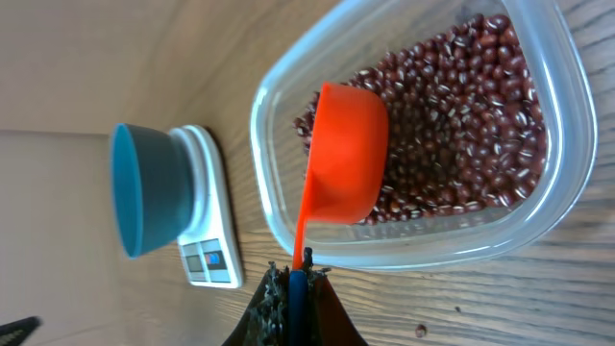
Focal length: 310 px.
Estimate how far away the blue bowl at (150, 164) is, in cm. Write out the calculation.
Physical size: about 13.8 cm
Opposite edges: (148, 128), (157, 248)
Apparent size = sqrt((157 - 148)^2 + (248 - 128)^2) = 120 px
Distance from the camera = focal length * physical size / apparent size = 310 * 13.8 / 120 = 35.6 cm
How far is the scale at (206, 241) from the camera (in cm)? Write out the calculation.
Physical size: about 21.1 cm
Opposite edges: (186, 126), (215, 287)
Apparent size = sqrt((215 - 186)^2 + (287 - 126)^2) = 164 px
Distance from the camera = focal length * physical size / apparent size = 310 * 21.1 / 164 = 39.9 cm
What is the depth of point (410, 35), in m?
0.178
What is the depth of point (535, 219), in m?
0.091
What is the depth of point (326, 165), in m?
0.127
